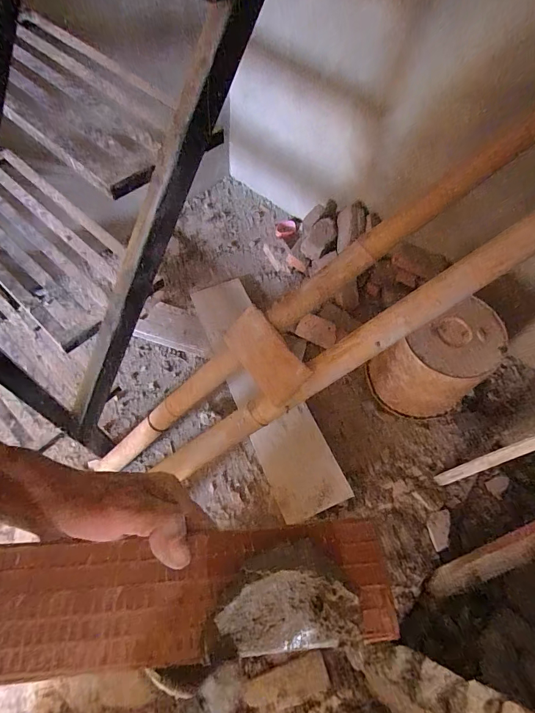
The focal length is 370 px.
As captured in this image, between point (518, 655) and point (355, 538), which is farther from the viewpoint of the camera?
point (518, 655)

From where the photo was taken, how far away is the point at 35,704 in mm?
833

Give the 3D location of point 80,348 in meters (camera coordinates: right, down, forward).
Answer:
(-0.397, -0.016, 0.778)

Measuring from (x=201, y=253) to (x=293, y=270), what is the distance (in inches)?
15.57

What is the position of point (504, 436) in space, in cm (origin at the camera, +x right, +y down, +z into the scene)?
(75.6, 25.5, 116.7)

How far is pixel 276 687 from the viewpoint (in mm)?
847

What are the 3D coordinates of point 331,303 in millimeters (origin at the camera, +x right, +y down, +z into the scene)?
(239, -198, 1354)

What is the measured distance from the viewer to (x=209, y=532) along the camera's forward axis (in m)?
0.244

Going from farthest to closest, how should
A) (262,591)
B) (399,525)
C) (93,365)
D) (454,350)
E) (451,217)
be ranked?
(451,217) → (399,525) → (454,350) → (93,365) → (262,591)

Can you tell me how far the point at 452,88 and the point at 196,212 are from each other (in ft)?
3.472

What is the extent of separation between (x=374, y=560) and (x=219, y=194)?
67.92 inches

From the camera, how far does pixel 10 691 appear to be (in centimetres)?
84.7

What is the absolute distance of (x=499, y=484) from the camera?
3.874 ft

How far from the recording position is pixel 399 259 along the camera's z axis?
4.562ft

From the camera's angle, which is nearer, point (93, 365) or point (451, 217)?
point (93, 365)

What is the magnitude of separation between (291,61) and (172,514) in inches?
52.60

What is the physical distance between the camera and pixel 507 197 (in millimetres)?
1213

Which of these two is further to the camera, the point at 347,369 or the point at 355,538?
the point at 347,369

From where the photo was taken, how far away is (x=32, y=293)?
0.797 meters

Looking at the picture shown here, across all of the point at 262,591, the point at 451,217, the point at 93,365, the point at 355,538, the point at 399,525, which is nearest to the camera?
the point at 262,591

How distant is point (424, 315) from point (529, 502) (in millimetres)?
853

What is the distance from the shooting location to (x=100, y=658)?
0.680 ft

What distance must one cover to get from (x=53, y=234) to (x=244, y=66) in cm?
81.8
